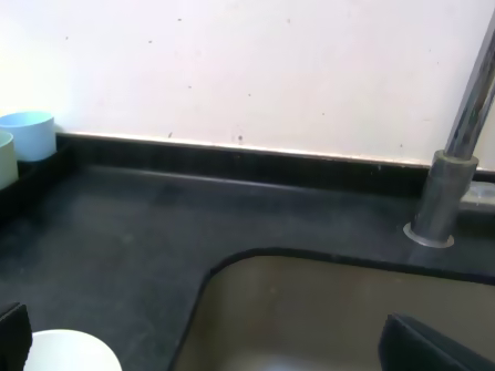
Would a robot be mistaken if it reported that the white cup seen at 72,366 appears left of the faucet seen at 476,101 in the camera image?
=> no
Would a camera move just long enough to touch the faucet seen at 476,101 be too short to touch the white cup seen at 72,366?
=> no
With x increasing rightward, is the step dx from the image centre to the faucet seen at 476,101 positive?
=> yes
